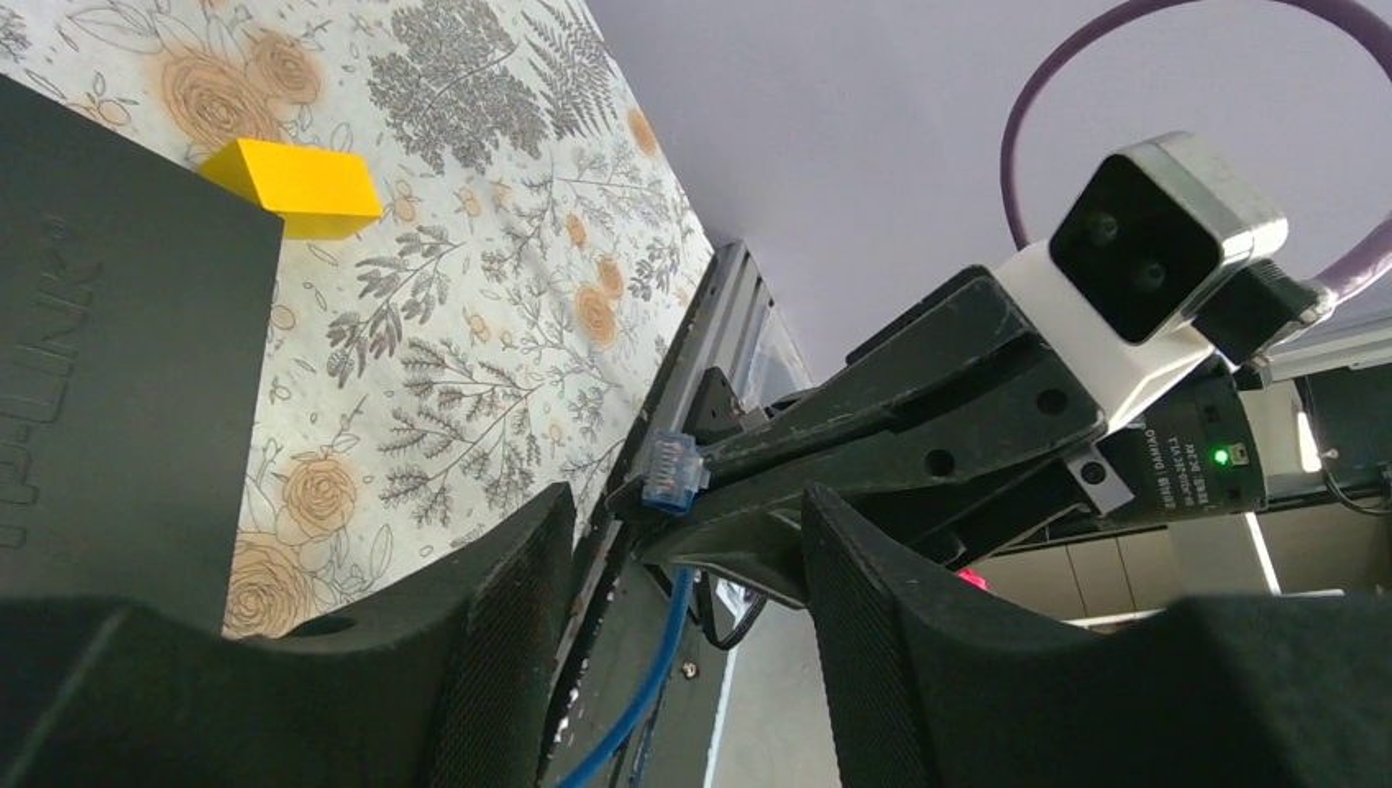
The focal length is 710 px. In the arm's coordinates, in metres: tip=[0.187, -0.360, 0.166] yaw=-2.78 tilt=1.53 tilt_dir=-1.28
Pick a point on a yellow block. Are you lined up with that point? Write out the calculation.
Yellow block: at (306, 181)
Where the gripper would land if lowered vertically: (659, 498)
Offset right in the image ≈ -0.048 m
Offset up in the image ≈ 0.133 m
Image right, in the arm's axes = (cos(yaw), sin(yaw)) = (cos(-2.78), sin(-2.78)) = (-0.935, -0.354)
Image up, in the arm's axes = (-sin(yaw), cos(yaw)) = (0.354, -0.935)
Move = offset right × image right + offset up × image up = -0.048 × (-0.935, -0.354) + 0.133 × (0.354, -0.935) = (0.092, -0.107) m
Goal = tip + move = (0.187, -0.360) + (0.092, -0.107) = (0.279, -0.467) m
Distance to move = √(0.092² + (-0.107)²) = 0.141 m
Lined up (within 0.02 m)? 0.141 ≥ 0.02, so no
